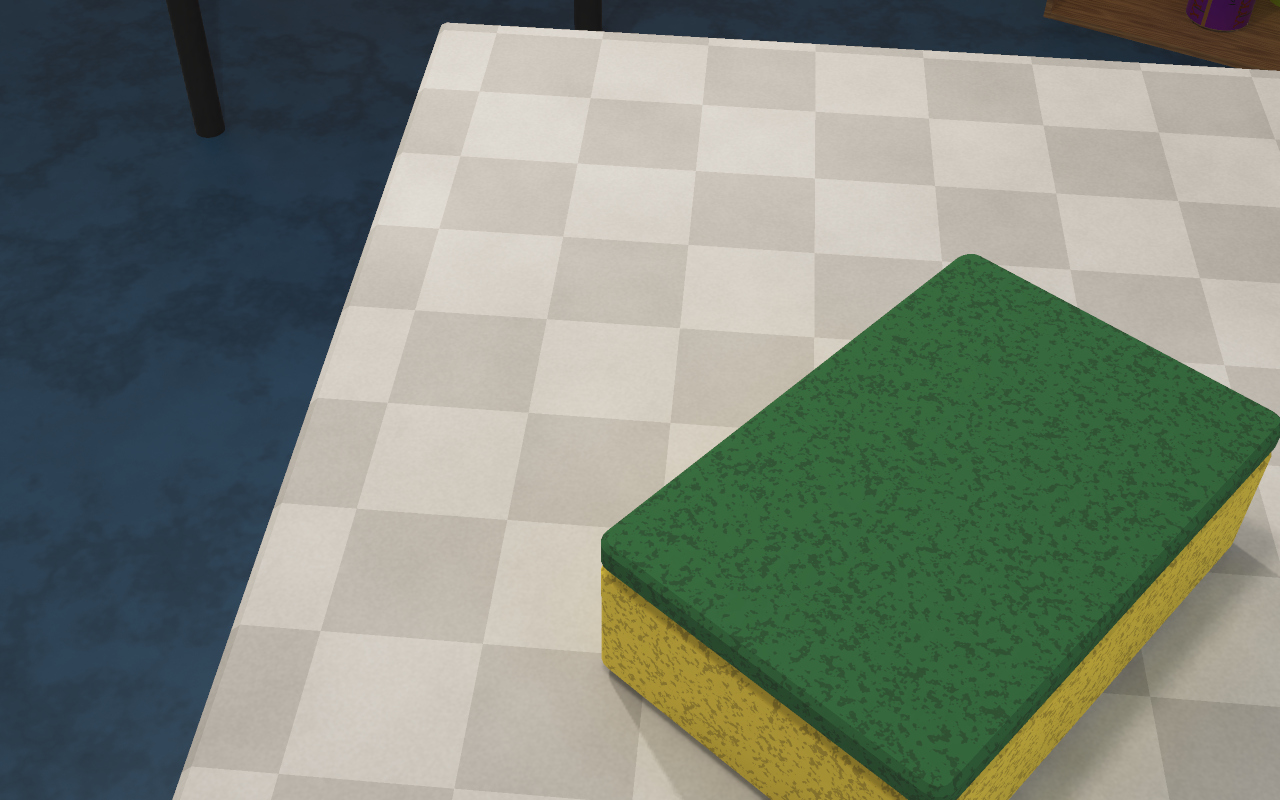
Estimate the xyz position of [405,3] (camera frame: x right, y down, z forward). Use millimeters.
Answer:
(-255, -431, 1635)

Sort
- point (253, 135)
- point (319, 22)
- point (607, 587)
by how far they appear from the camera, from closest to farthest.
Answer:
point (607, 587)
point (253, 135)
point (319, 22)

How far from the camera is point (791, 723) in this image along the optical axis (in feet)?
0.723

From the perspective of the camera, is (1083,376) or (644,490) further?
(644,490)

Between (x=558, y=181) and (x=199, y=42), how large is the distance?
1.129 meters

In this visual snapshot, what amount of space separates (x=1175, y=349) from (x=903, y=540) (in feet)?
0.373

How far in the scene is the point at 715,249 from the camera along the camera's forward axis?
0.339 m

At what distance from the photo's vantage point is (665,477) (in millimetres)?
289

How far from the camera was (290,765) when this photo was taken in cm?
24.3

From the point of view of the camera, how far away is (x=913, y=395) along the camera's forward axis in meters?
0.259

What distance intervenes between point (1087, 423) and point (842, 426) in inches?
1.64

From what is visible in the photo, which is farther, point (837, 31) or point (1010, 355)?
point (837, 31)

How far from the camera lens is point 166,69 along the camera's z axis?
1534 millimetres

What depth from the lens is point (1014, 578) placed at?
23.0 cm

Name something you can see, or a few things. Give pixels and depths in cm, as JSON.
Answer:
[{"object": "sponge", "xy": [931, 546], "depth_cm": 23.5}]

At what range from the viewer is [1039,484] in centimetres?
24.4

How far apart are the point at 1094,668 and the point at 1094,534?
21 millimetres

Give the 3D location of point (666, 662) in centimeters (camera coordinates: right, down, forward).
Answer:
(0.4, 4.2, 23.8)
